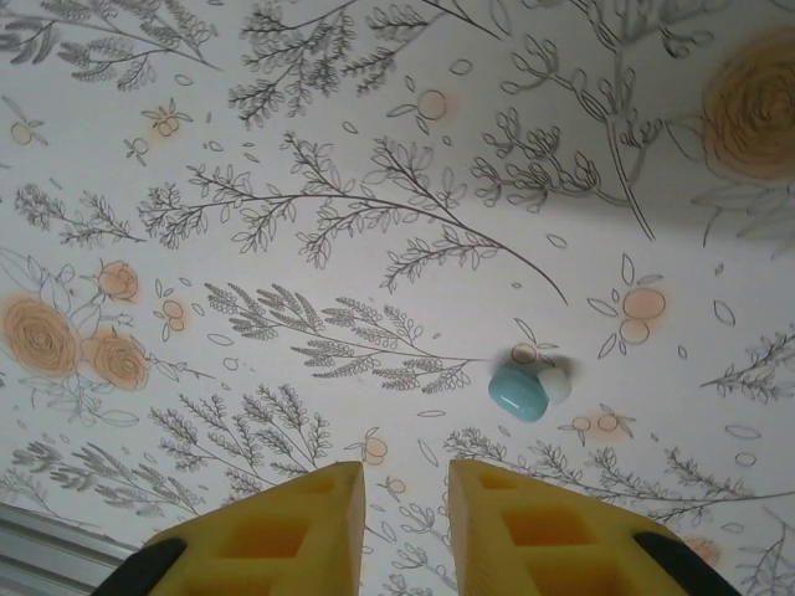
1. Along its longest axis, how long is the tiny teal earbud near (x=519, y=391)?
26 millimeters
